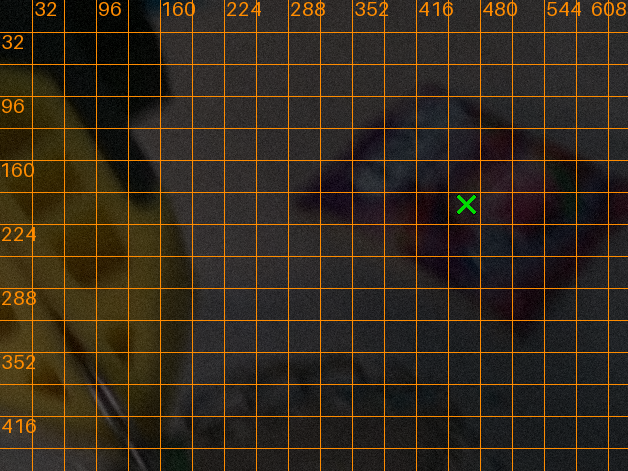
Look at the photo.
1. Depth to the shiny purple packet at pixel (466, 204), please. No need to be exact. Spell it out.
Forty-seven centimetres.
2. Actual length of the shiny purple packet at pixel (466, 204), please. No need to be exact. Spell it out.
Sixteen centimetres.
